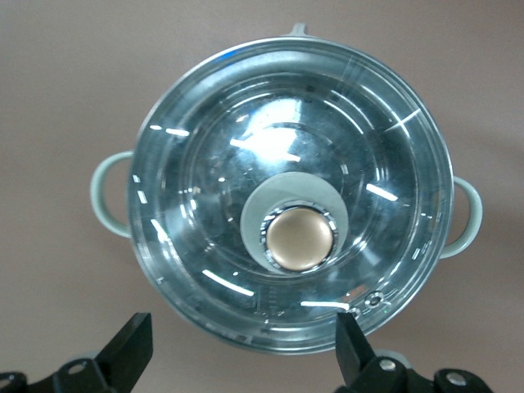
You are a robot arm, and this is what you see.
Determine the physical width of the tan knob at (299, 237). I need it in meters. about 0.037 m
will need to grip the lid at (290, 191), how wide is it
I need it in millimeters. about 241 mm
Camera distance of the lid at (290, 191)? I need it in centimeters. about 19.8 cm
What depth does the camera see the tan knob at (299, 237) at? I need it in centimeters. about 18.1 cm
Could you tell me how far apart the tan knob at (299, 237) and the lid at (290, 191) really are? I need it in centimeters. about 3.1 cm
